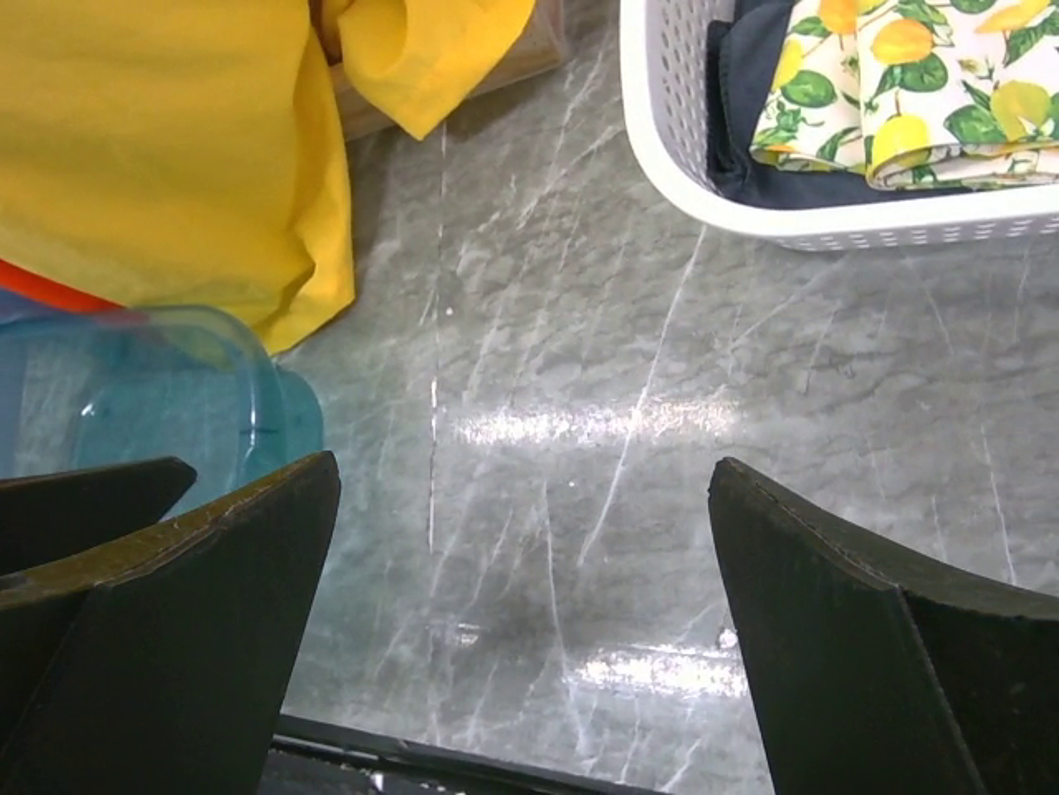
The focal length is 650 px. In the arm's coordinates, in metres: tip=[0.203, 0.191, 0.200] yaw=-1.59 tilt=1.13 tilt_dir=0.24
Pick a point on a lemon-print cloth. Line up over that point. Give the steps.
Lemon-print cloth: at (957, 86)
Where the gripper would land: (726, 498)
Error right in the image ≈ 0.109 m
Error up in the image ≈ 0.158 m
Image right, in the arm's axes = (cos(yaw), sin(yaw)) = (cos(-1.59), sin(-1.59)) = (-0.019, -1.000)
Image up, in the arm's axes = (-sin(yaw), cos(yaw)) = (1.000, -0.019)
Move = error right * image right + error up * image up = 0.109 * (-0.019, -1.000) + 0.158 * (1.000, -0.019) = (0.156, -0.112) m
Target = tip + move = (0.203, 0.191) + (0.156, -0.112) = (0.359, 0.079) m
Length of the move = sqrt(0.156^2 + (-0.112)^2) = 0.192 m
Lined up before moving (within 0.02 m)? 0.192 >= 0.02, so no
